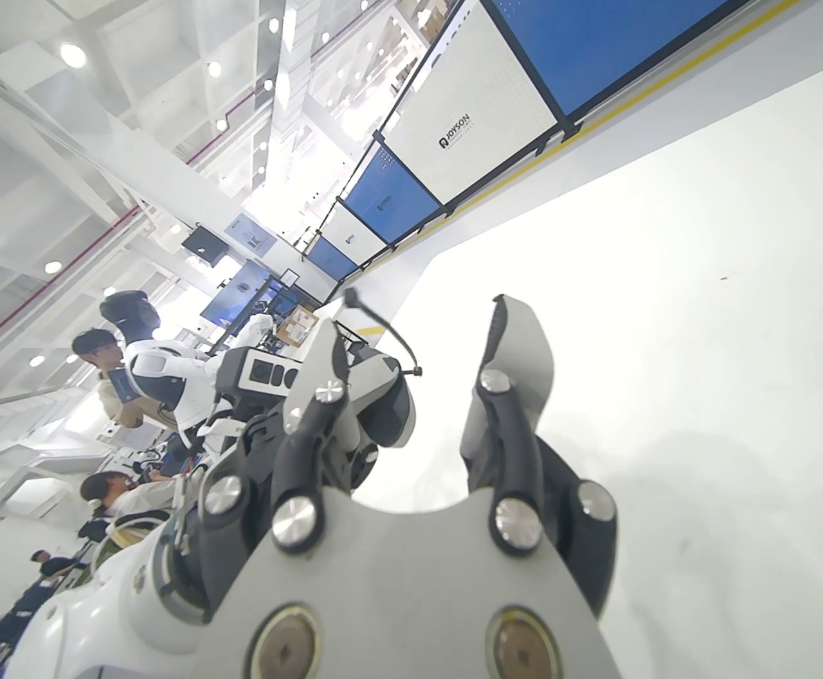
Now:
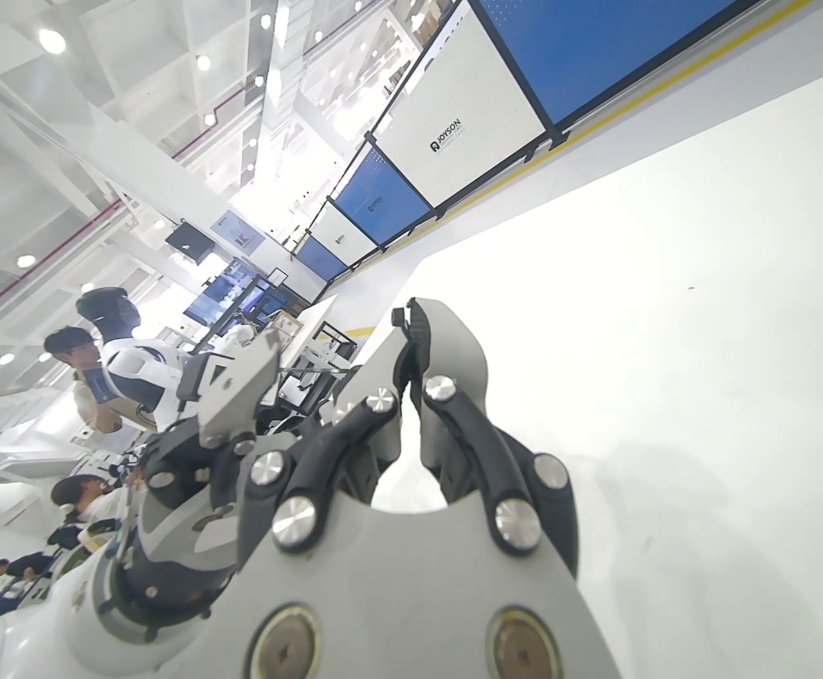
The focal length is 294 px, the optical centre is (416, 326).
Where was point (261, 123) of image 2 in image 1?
[271, 126]
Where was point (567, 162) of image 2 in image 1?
[580, 154]
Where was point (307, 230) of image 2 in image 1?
[318, 231]
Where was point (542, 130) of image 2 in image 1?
[554, 122]
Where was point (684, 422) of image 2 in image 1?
[719, 417]
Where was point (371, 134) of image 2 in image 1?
[380, 132]
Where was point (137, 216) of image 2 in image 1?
[155, 221]
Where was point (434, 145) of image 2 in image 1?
[443, 142]
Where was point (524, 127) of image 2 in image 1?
[535, 120]
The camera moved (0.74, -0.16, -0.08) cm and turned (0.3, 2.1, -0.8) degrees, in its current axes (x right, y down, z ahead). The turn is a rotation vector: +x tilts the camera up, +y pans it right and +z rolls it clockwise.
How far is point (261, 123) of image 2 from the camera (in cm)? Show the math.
Same point in image 1: (271, 126)
Lens distortion: small
With the camera's turn undone = (271, 126) rotated by (-0.3, -2.1, 0.8) degrees = (261, 122)
Disparity in y = 122 - 123 = -1 px, too small to triangulate
Depth by eye ≈ 487.6 cm
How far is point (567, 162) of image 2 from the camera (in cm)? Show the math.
Same point in image 1: (580, 154)
Lens distortion: small
With the camera's turn undone = (580, 154) rotated by (-0.3, -2.1, 0.8) degrees = (568, 162)
Disparity in x = 568 - 567 = 1 px, too small to triangulate
Depth by eye ≈ 175.5 cm
